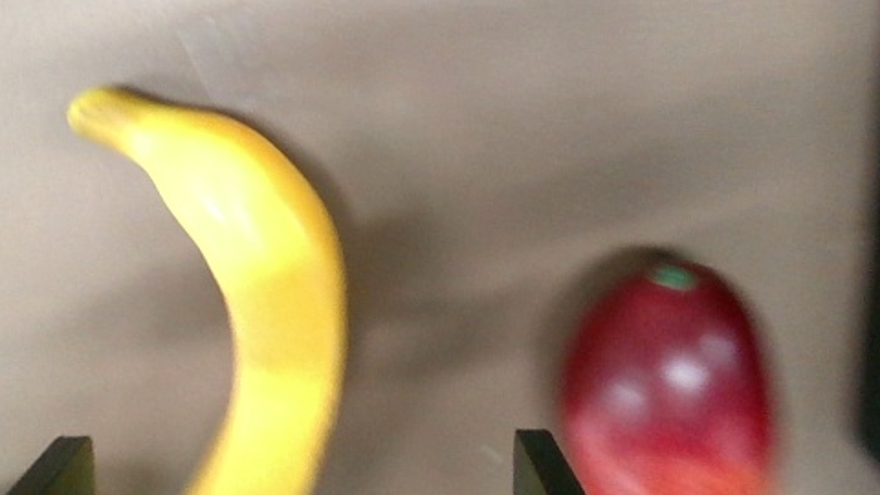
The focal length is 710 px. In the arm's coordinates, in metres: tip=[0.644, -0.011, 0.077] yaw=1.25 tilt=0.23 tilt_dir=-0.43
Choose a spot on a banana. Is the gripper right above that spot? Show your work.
Banana: at (253, 338)
Where the gripper would land: (321, 331)
Offset right in the picture ≈ -0.021 m
Offset up in the picture ≈ -0.002 m
Picture right, in the arm's axes = (cos(yaw), sin(yaw)) = (cos(1.25), sin(1.25)) = (0.315, 0.949)
Picture up, in the arm's axes = (-sin(yaw), cos(yaw)) = (-0.949, 0.315)
Move = offset right · picture right + offset up · picture up = -0.021 · (0.315, 0.949) + (-0.002) · (-0.949, 0.315) = (-0.005, -0.021) m
Target = tip + move = (0.644, -0.011) + (-0.005, -0.021) = (0.639, -0.032) m
Distance to move = √((-0.005)² + (-0.021)²) = 0.022 m
Lined up (within 0.02 m)? 0.022 ≥ 0.02, so no
